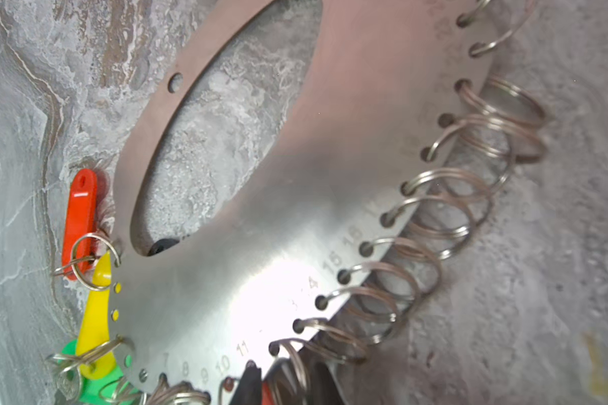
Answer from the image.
Input: Would pushing the yellow tag at pixel (97,309) toward the gripper mean moving it leftward in the camera's view? Return JSON.
Output: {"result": "no"}
Input: If the items were listed from top to bottom as they appear in the image, would the small silvery key at pixel (61,398) come before the yellow tag at pixel (97,309)? Return JSON.
Output: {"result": "no"}
Input: In an image editor, if I drag the gripper horizontally until it overlaps the yellow tag at pixel (97,309), which direction, right or left, do I drag? Return JSON.
Output: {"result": "left"}
Input: Judged from the camera's view, is the sentence 'the small silvery key at pixel (61,398) is not on the gripper's right' false or true? Return JSON.
Output: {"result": "true"}
